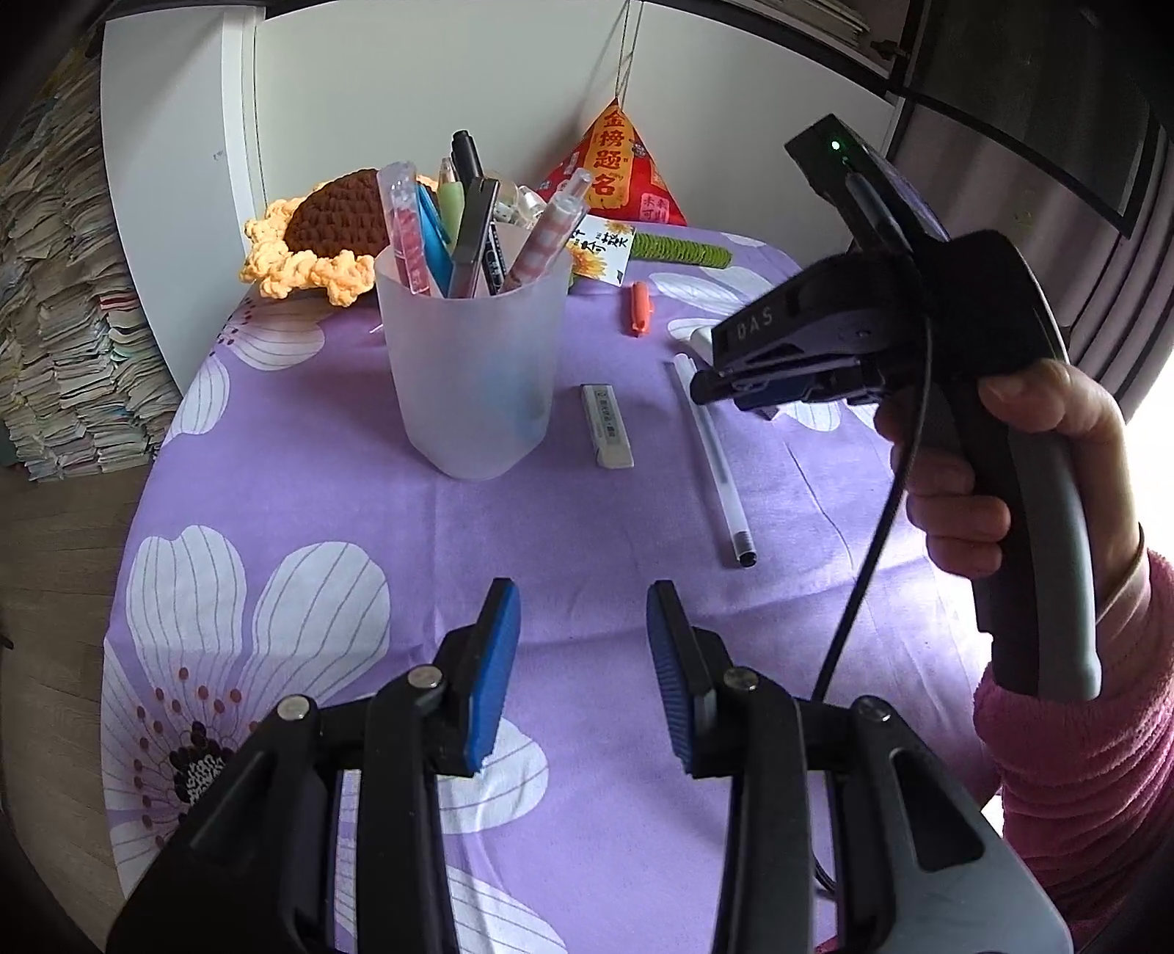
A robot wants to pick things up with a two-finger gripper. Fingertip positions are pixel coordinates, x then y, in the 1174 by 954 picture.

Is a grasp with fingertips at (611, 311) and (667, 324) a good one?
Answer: Yes

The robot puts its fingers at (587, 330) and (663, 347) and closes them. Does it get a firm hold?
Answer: No

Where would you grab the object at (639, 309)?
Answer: [[607, 307], [674, 321]]

